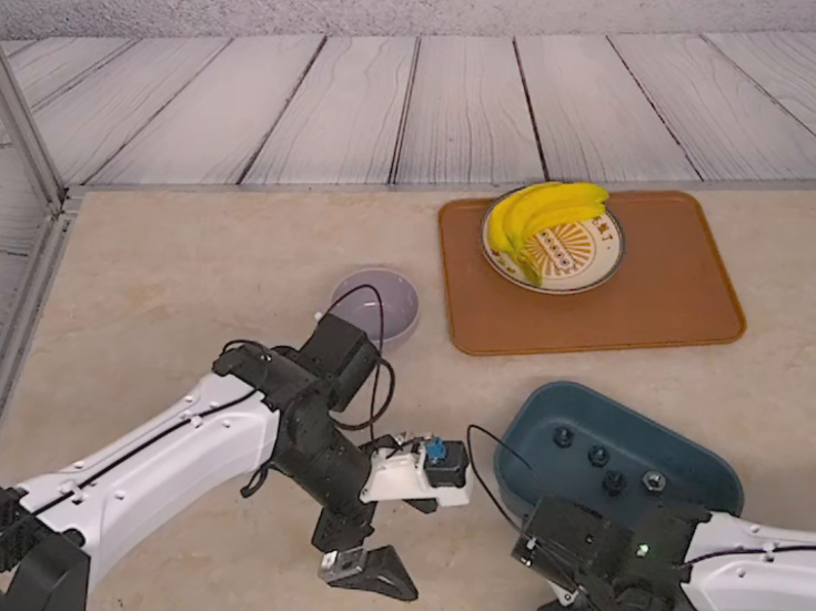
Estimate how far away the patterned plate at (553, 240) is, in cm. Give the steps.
Actual span: about 15.9 cm
Endpoints: (553, 182), (553, 297)
Apparent span = 297 - 182 = 115 px
Focal length: about 840 px
Depth = focal length * actual span / apparent span = 840 * 15.9 / 115 = 116.1 cm
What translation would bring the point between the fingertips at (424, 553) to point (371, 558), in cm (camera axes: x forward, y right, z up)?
-8.0, -4.5, 2.5
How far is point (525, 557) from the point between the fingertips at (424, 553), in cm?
11.7
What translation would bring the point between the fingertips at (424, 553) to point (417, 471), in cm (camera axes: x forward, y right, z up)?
-8.4, -0.7, 9.7
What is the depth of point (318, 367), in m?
0.69
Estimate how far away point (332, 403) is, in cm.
71.6
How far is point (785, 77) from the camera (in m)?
1.13
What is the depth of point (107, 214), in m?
1.23
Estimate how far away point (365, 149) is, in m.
1.21
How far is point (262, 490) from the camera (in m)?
0.68
